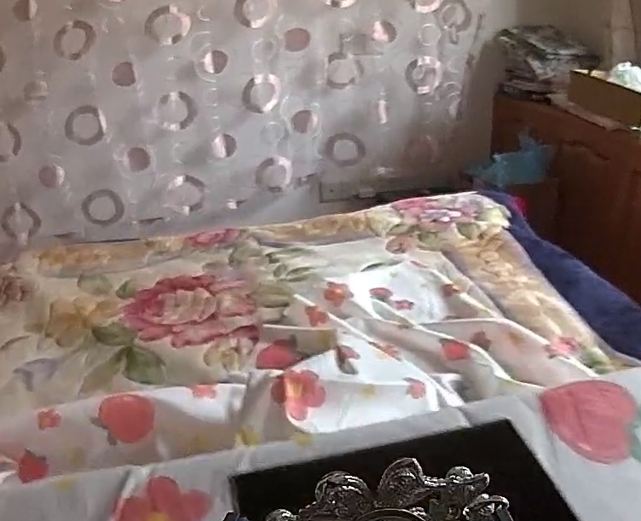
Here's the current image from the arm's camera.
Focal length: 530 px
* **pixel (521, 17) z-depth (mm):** 1957
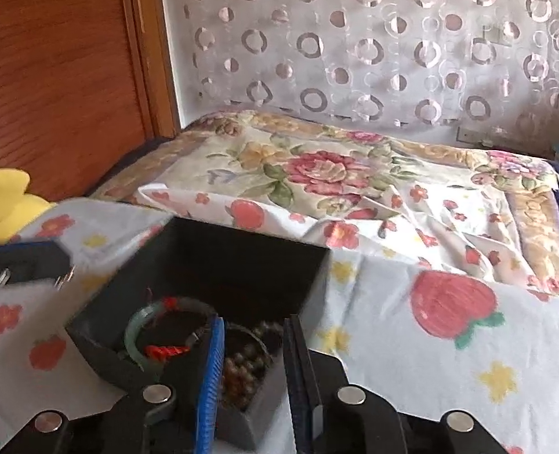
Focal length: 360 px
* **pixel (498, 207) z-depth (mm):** 847
